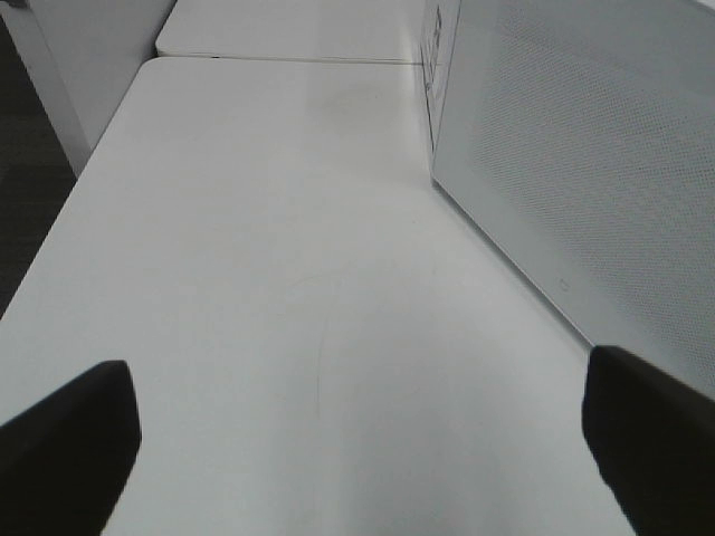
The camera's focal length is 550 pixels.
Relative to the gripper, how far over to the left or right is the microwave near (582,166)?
6.0 inches to the right.
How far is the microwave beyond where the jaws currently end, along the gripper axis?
9.9 inches.
